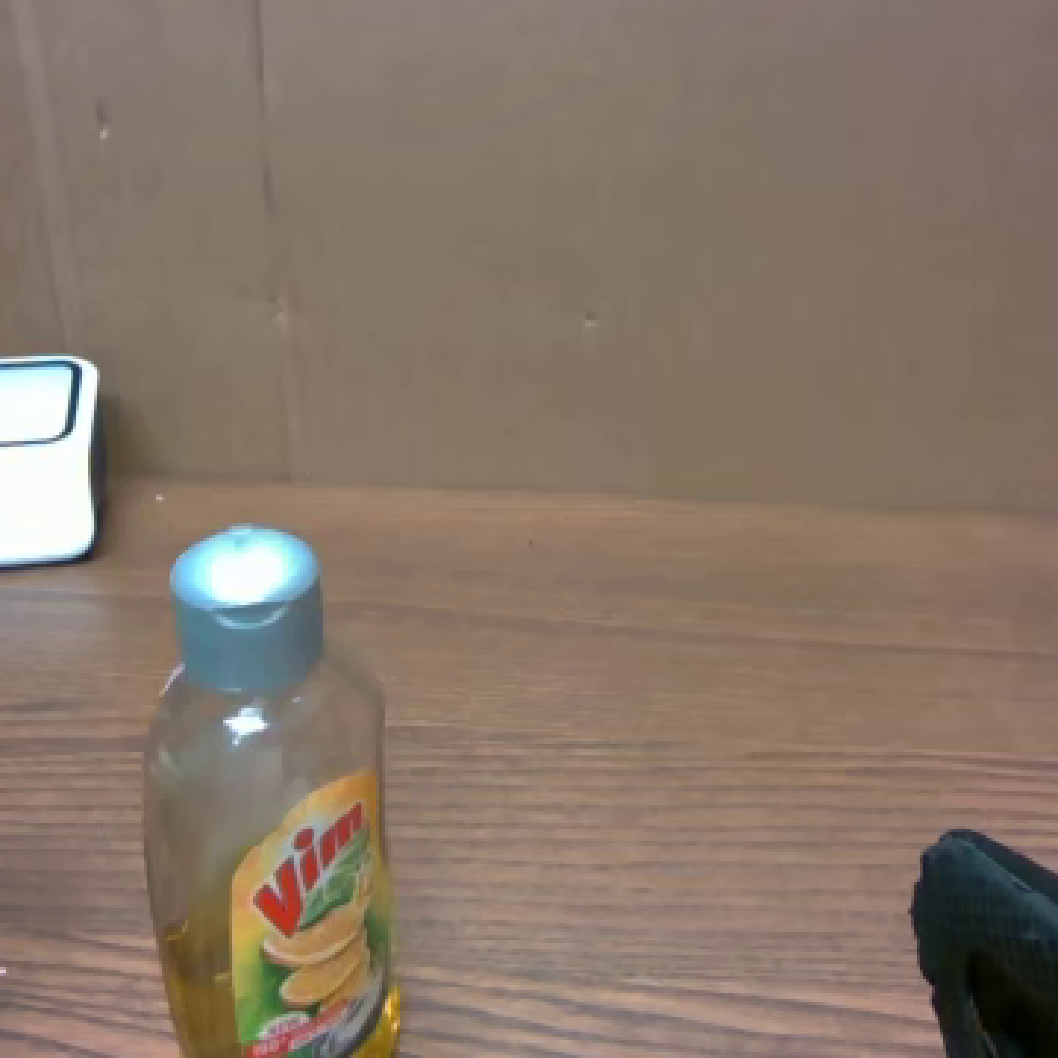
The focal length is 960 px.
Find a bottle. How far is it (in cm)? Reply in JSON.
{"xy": [265, 821], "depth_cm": 20.6}
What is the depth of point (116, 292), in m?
0.606
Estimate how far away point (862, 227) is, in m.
0.536
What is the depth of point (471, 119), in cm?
53.7
